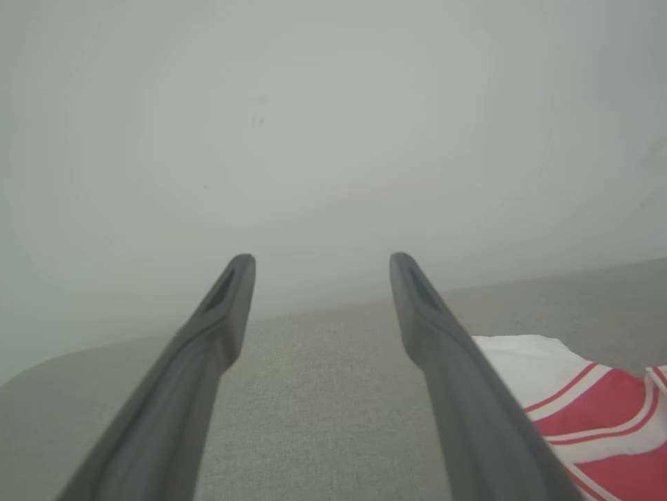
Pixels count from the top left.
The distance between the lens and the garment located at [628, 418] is 25 cm.
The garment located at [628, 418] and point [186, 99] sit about 63 cm from each other.
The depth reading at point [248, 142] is 54 cm.
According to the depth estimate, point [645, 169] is 64 cm from the camera.
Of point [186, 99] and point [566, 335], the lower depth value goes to point [566, 335].
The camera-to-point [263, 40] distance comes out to 49 cm.
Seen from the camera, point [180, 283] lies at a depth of 62 cm.
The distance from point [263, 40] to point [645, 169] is 75 cm.
